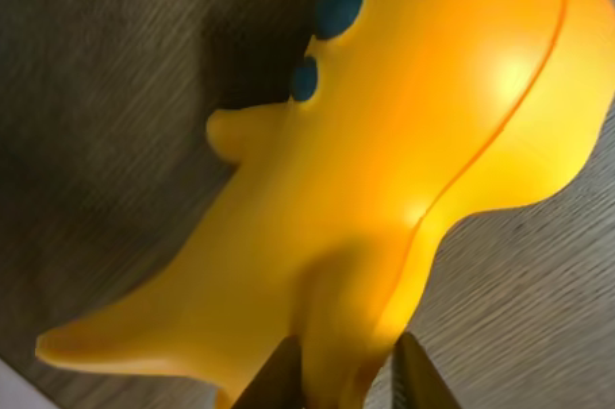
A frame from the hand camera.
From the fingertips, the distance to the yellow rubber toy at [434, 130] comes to five centimetres.
